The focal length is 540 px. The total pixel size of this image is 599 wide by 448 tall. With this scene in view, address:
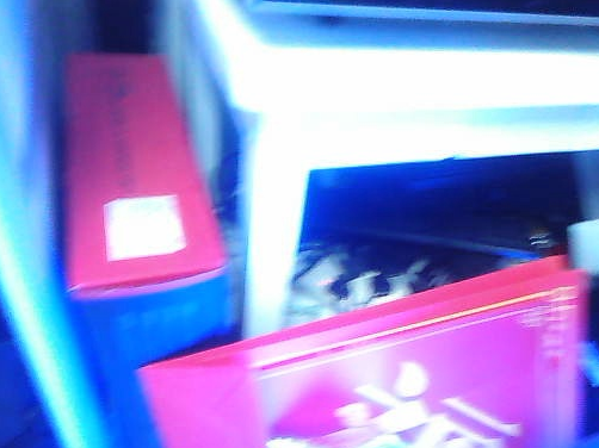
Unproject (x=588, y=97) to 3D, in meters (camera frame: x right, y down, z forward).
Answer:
(0.236, -0.104, 0.437)

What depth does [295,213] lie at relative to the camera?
45.4 cm

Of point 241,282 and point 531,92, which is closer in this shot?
point 531,92

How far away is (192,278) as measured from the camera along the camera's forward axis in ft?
1.339

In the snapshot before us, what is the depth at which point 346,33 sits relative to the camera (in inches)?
15.31

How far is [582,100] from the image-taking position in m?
0.438

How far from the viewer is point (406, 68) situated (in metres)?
0.385

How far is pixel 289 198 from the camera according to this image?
0.444 meters

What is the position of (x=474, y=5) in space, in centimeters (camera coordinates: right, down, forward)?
(12.9, -16.1, 40.2)

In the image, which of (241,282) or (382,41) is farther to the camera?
(241,282)

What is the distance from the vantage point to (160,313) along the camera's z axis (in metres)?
0.419

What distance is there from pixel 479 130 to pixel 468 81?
6.4 cm

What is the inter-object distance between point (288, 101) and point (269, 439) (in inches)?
11.53

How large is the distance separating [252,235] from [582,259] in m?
0.446

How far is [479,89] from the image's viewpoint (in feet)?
1.328

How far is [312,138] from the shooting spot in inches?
16.44

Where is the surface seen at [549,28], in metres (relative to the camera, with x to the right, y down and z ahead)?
(0.210, -0.165, 0.454)

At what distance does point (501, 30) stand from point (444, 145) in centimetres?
10.1

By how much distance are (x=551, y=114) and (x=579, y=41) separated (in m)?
0.061

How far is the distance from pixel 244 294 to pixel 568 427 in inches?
14.45
